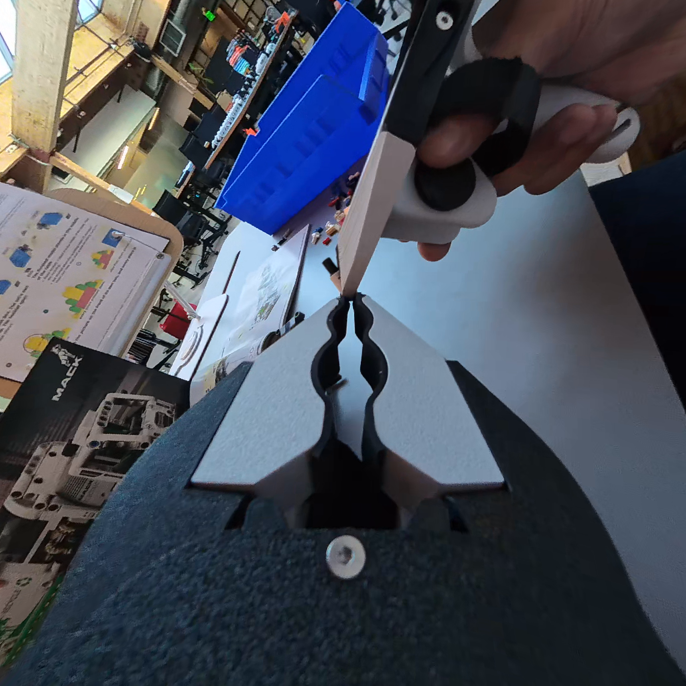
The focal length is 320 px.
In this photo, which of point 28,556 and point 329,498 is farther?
point 28,556

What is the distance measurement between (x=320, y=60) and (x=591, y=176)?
0.90 meters

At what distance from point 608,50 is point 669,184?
0.21 m

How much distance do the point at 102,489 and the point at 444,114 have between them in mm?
488

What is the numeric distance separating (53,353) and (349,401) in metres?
0.37

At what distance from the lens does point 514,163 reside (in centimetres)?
13.6

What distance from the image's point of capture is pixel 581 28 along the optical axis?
11.4 centimetres

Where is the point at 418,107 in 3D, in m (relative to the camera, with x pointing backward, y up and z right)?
(-0.110, 0.084, 0.027)

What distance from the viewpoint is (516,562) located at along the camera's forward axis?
1.96 inches

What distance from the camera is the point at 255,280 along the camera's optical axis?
0.54 m

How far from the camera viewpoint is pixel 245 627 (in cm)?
4.4

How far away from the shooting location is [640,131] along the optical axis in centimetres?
67.1

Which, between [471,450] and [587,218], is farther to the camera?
[587,218]

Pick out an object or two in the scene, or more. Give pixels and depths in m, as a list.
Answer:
- blue bin (308, 137): 0.408 m

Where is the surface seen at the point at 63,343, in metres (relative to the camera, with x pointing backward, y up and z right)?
(-0.392, 0.001, -0.330)

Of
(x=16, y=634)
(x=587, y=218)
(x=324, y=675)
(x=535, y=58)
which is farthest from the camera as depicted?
(x=16, y=634)

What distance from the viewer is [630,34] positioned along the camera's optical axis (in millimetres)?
117

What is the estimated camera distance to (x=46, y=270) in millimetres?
511
